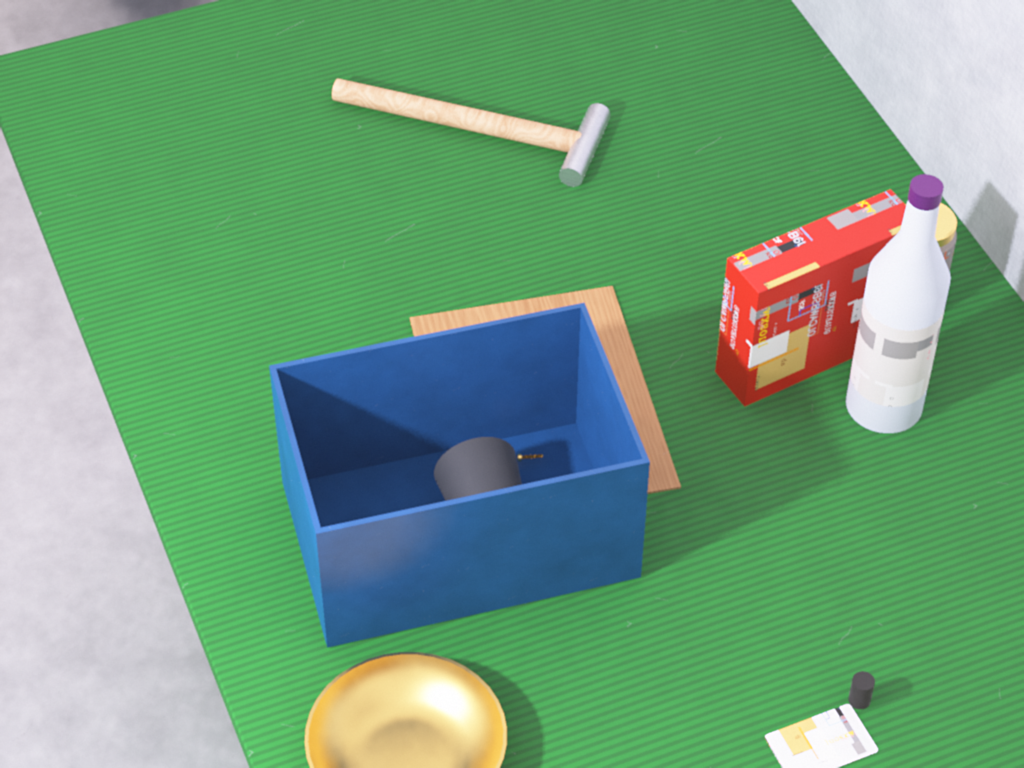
- Does the card near x=822, y=741 lie beyond 10 feet of the camera? Reply YES or NO.
= NO.
- Work out how far the bottle near x=901, y=318 is from the hammer near x=489, y=123. (Unit: feet) Round it. Number only.
= 2
- Distance, the point at x=396, y=678 to the point at x=947, y=67? (Unit: feet) Round it. Number only.
= 3
- between the hammer near x=489, y=123 and the bottle near x=901, y=318 which is further from camera
= hammer
- How far into the scene is the box near x=800, y=298, counting from the camera? (Unit: feet) Round it. Number only.
= 7
- How much distance separates the camera from the point at x=947, y=67? (Unit: feet) Round it. Number only.
= 8
- Guess how far the point at x=558, y=533 is from the lens. (Unit: feet) Round it. Number only.
= 7
- What distance separates the point at x=737, y=317 from the camera? (Unit: feet) Round it. Number only.
= 7
